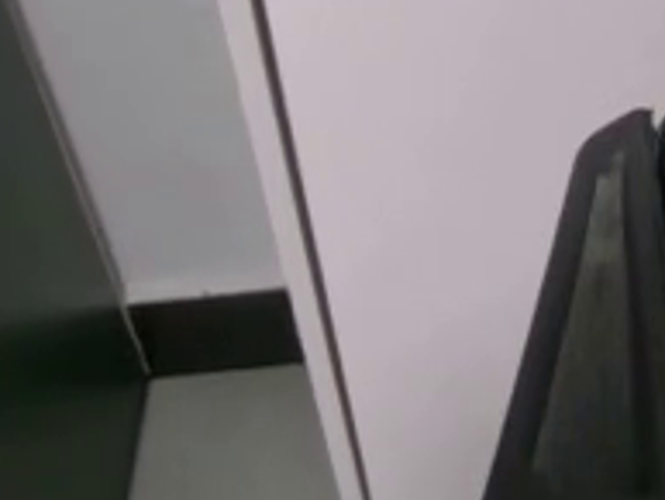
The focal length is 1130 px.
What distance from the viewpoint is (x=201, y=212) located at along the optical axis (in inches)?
30.33

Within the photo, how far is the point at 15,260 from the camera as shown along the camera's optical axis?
25.42 inches

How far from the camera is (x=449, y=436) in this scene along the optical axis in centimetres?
49.3

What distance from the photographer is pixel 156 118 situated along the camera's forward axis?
721mm

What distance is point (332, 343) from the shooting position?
45.9 cm

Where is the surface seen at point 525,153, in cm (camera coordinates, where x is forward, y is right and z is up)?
(38.5, 6.8, 3.4)

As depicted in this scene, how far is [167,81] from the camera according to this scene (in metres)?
0.703

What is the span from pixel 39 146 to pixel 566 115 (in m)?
0.405

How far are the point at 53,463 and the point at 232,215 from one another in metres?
0.192

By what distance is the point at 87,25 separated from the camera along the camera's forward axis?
26.78 inches

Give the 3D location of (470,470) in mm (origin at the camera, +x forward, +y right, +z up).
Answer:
(509, 64, -99)

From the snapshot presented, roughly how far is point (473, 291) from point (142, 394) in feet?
1.502

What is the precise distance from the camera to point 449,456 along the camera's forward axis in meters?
0.502

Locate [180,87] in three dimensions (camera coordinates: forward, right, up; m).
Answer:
(0.704, -0.086, 0.098)

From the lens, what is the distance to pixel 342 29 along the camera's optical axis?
35.4 centimetres
